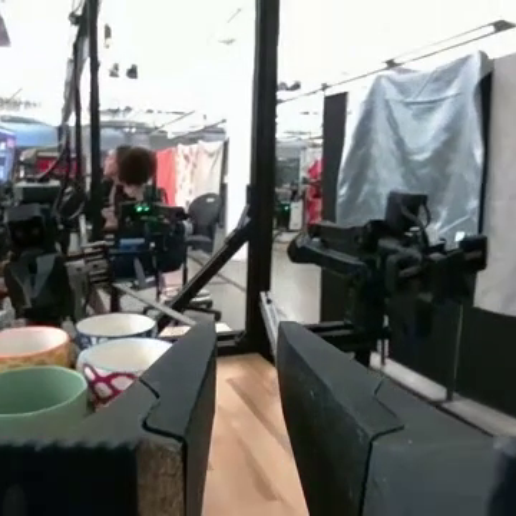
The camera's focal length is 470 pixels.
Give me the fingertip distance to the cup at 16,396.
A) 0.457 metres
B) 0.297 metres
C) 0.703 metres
B) 0.297 metres
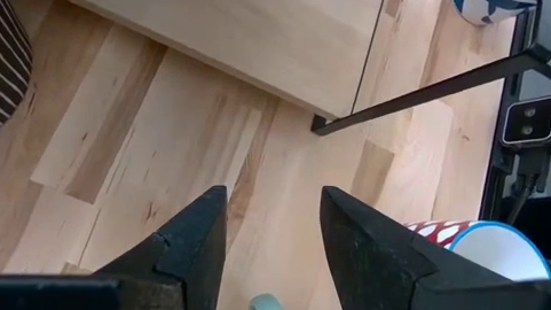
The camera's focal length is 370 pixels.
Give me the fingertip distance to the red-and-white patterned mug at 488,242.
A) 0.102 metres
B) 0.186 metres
B) 0.186 metres
